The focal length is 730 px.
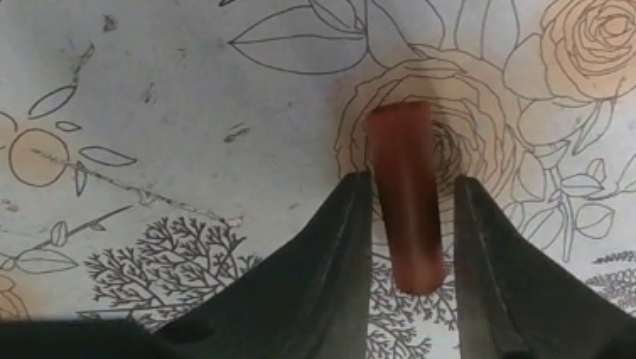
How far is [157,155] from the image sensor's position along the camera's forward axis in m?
0.151

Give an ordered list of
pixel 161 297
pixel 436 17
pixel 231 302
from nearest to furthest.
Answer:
pixel 231 302 < pixel 436 17 < pixel 161 297

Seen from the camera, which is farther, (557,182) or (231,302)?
(557,182)

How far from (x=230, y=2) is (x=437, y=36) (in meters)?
0.040

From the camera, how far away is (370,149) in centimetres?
14.4

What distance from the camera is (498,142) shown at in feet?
0.485

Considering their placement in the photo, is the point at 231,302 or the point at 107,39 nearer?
the point at 231,302

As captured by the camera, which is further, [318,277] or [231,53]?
[231,53]

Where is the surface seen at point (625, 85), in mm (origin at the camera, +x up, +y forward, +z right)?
(19, 141, 63)

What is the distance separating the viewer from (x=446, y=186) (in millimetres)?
152

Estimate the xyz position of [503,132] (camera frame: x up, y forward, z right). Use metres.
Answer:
(0.010, 0.147, 0.038)

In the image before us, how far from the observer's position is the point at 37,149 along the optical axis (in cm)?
15.1

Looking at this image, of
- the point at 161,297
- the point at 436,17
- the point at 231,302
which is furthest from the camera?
the point at 161,297

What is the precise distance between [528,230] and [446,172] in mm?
24

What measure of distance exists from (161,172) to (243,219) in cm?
1.9

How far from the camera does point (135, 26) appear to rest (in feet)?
0.457

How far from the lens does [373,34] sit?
13.8 centimetres

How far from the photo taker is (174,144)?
150 millimetres

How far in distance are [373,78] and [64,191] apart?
0.218 feet

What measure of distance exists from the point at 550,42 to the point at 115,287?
0.346 feet

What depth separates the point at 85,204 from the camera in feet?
0.515

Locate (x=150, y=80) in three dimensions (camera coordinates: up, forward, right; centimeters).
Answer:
(1.9, 14.4, -3.2)
